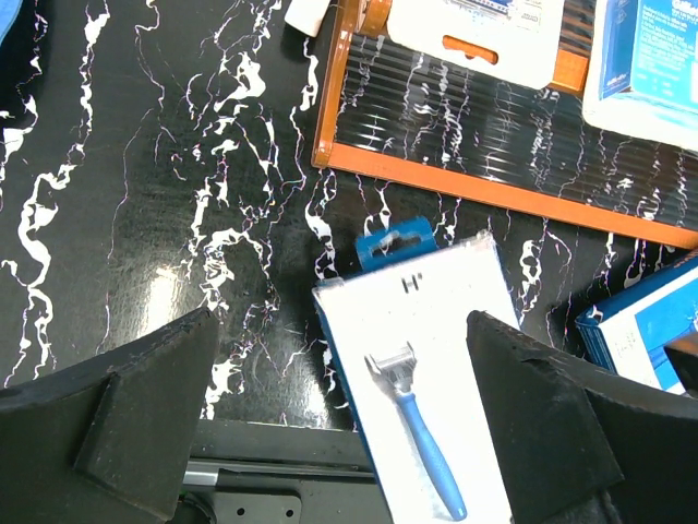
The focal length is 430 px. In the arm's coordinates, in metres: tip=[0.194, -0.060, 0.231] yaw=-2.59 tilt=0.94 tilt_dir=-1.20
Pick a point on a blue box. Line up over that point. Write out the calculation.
Blue box: at (650, 35)
Going straight down, the gripper lands at: (285, 301)
Offset right in the picture ≈ 0.188 m
Offset up in the picture ≈ 0.158 m
Picture right, in the arm's axes = (cos(yaw), sin(yaw)) = (cos(-2.59), sin(-2.59)) = (-0.852, -0.524)
Picture up, in the arm's axes = (-sin(yaw), cos(yaw)) = (0.524, -0.852)
Move = offset right * picture right + offset up * picture up = 0.188 * (-0.852, -0.524) + 0.158 * (0.524, -0.852) = (-0.077, -0.233) m
Goal = tip + move = (0.194, -0.060) + (-0.077, -0.233) = (0.117, -0.293) m
Length of the move = sqrt((-0.077)^2 + (-0.233)^2) = 0.245 m
Lined up already (within 0.02 m)? 0.245 >= 0.02, so no
